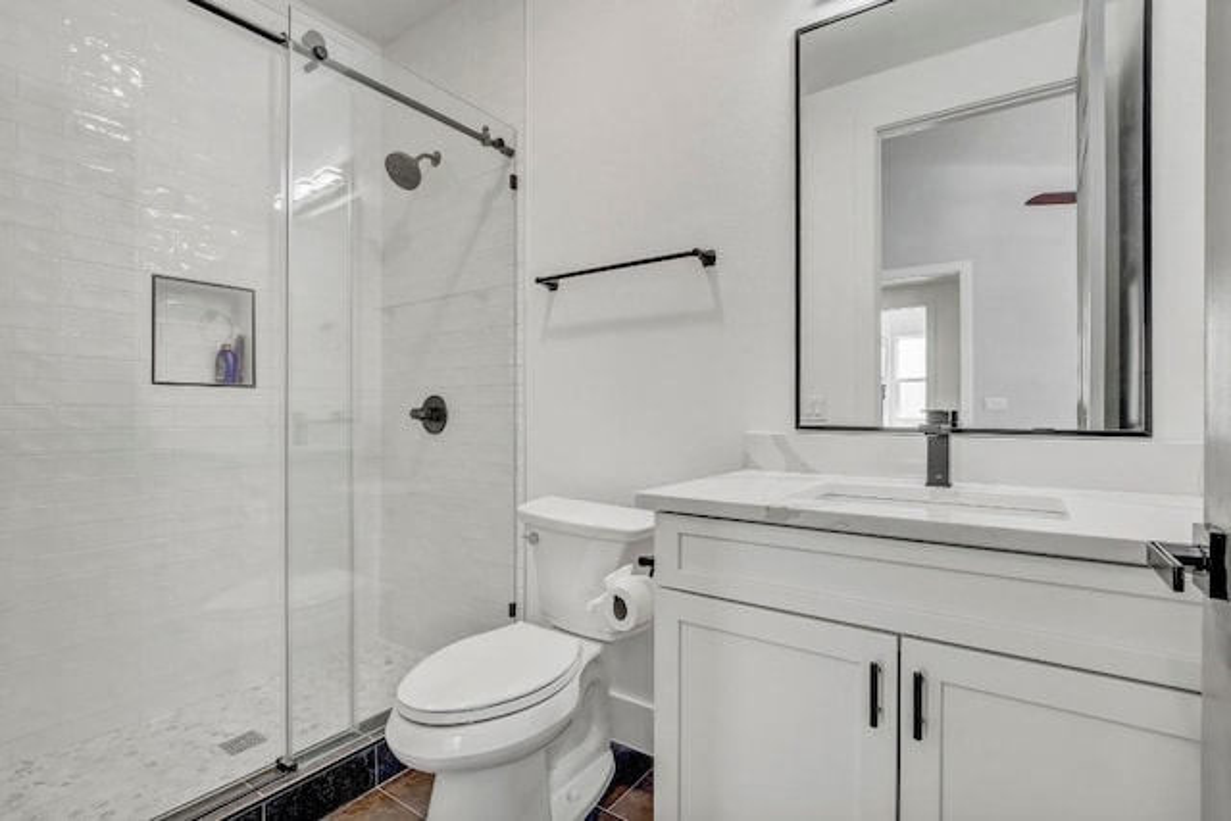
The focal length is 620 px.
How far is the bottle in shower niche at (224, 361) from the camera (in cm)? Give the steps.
Endpoints: (226, 343), (226, 385)
Actual size ≈ 14.8 cm
Apparent size = 385 − 343 = 42 px
Depth = focal length × actual size ÷ apparent size = 620 × 14.8 ÷ 42 = 218.5 cm
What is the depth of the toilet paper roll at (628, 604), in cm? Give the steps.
Endpoints: (627, 567), (627, 632)
Actual size ≈ 15.3 cm
Apparent size = 632 − 567 = 65 px
Depth = focal length × actual size ÷ apparent size = 620 × 15.3 ÷ 65 = 145.9 cm
